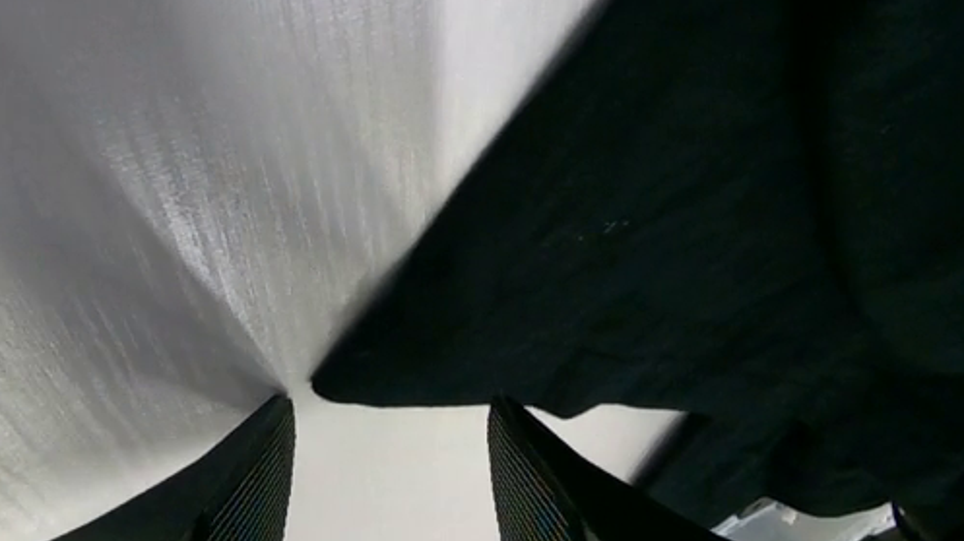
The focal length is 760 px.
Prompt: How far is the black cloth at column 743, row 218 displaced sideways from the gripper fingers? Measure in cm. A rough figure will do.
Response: right 8

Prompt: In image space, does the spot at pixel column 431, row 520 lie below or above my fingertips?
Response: below

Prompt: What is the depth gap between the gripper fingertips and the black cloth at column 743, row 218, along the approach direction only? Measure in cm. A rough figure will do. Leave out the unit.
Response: 4

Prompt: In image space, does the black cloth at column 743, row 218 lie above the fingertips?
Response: yes

